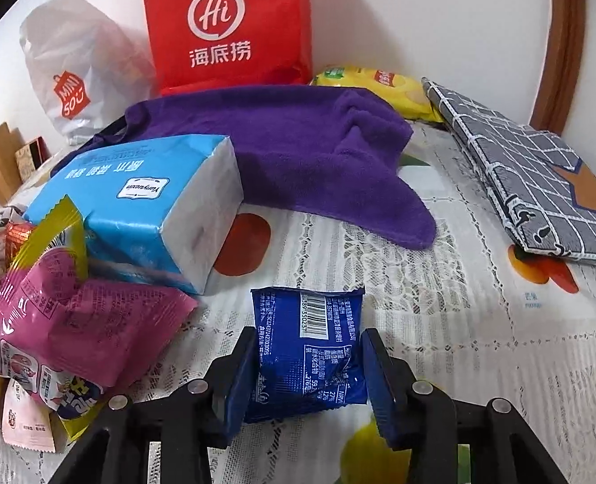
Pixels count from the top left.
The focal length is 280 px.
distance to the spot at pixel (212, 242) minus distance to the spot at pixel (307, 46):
-16.8 cm
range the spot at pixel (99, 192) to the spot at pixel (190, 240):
6.2 cm
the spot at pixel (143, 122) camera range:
33.5 cm
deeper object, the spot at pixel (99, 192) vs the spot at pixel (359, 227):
the spot at pixel (359, 227)
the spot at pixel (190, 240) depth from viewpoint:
12.5 cm
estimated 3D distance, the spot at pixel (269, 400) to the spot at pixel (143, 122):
40.6 cm
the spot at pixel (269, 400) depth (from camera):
9.4 cm
